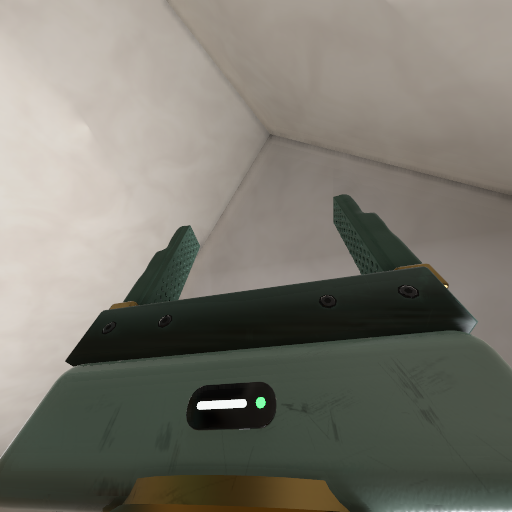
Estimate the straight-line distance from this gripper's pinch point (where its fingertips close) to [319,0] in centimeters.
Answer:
120.2

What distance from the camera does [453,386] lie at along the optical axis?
0.038 meters

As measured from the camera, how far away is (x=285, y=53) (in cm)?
115.4

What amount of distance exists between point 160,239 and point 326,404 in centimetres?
238.3

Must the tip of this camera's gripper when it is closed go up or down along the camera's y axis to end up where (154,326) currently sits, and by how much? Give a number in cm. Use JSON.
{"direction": "down", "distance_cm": 4.6}

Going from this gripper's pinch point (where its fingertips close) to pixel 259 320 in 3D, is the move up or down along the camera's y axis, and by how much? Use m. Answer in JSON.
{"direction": "down", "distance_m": 0.042}

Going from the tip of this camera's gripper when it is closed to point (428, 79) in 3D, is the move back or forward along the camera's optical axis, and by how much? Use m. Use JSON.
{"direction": "forward", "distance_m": 0.686}

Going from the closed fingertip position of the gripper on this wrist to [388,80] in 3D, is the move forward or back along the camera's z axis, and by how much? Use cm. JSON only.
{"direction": "forward", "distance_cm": 78.9}

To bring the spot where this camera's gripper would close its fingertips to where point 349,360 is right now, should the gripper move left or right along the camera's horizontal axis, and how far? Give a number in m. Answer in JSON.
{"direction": "right", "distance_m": 0.017}

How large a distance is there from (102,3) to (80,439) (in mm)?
2074

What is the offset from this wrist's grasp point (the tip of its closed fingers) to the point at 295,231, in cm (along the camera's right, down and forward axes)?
(34.5, -19.2, 168.9)

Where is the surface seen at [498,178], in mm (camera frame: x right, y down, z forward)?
(1234, -394, 1062)

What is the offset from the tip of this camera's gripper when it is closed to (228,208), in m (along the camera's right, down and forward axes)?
(-0.326, -0.533, 2.295)

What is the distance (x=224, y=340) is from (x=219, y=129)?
228.9 centimetres

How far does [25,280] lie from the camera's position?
5.474 feet

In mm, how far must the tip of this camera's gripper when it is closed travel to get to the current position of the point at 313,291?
96

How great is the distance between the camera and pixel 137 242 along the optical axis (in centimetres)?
205.6

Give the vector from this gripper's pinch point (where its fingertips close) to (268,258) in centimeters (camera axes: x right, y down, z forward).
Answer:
(11.3, 4.7, 179.2)

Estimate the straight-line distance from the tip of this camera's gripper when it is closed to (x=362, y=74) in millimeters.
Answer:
1288

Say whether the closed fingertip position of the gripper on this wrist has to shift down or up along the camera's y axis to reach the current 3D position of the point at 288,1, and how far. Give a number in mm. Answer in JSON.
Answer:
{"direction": "up", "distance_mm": 1059}
